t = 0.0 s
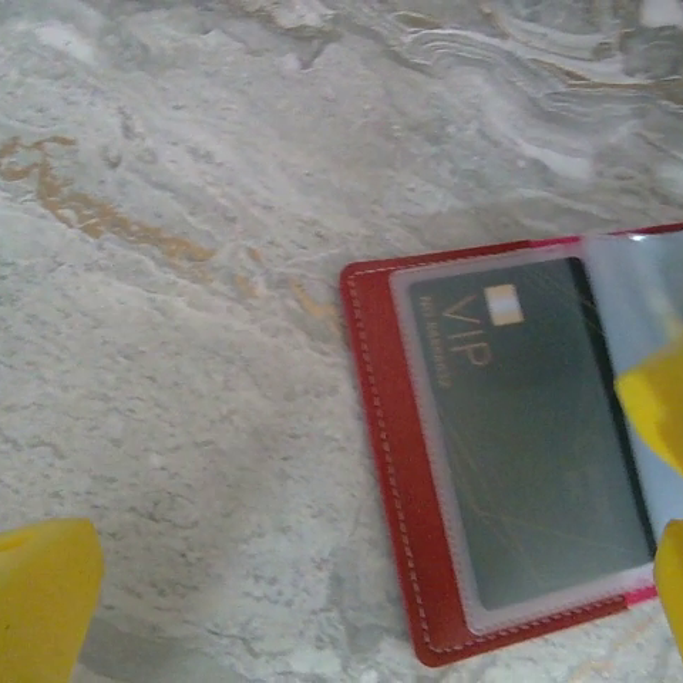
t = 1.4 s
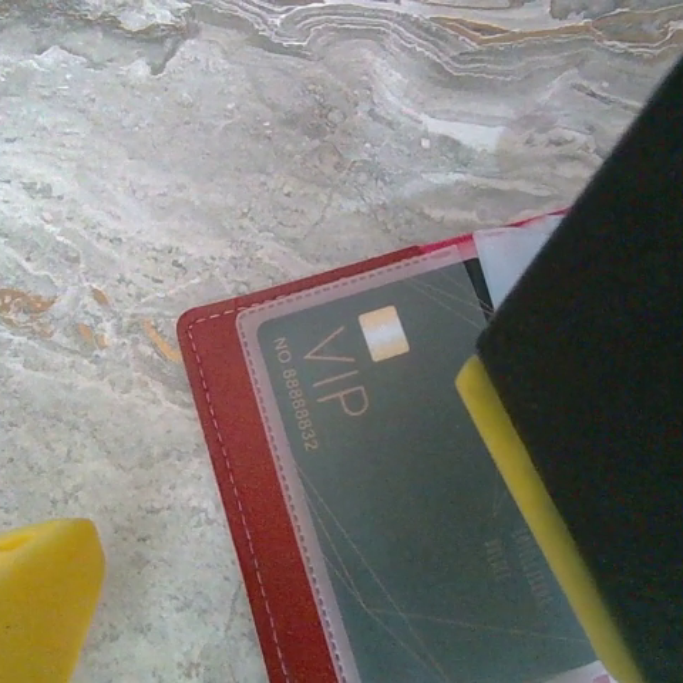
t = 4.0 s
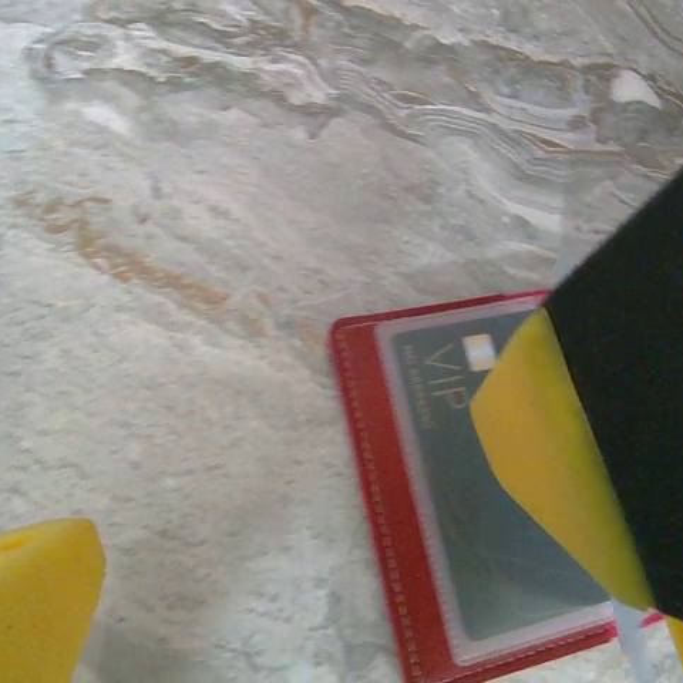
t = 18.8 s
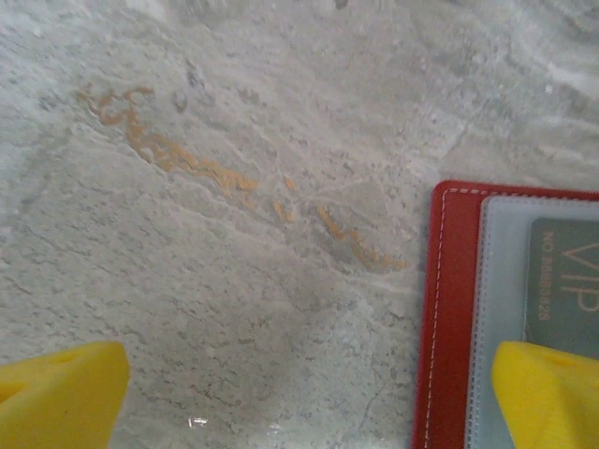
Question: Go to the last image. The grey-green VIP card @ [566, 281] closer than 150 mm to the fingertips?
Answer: Yes.

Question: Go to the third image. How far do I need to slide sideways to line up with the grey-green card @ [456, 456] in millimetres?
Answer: It comes to 22 mm right.

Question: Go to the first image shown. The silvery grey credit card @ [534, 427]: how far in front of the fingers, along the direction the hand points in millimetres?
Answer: About 62 mm.

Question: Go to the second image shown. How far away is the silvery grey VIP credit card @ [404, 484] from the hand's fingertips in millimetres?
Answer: About 27 mm from the silvery grey VIP credit card @ [404, 484].

